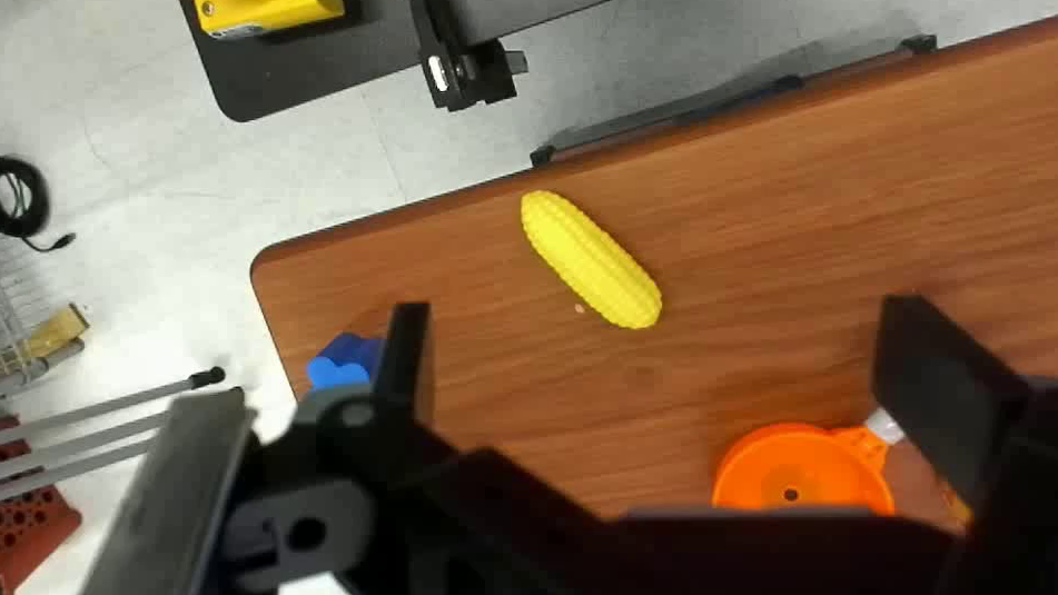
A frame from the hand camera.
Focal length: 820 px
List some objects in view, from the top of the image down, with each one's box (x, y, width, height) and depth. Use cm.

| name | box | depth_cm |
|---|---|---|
| yellow toy corn | [521, 190, 141, 139] | 41.6 |
| blue plastic object | [306, 333, 78, 57] | 45.6 |
| orange plastic funnel | [712, 424, 182, 91] | 44.8 |

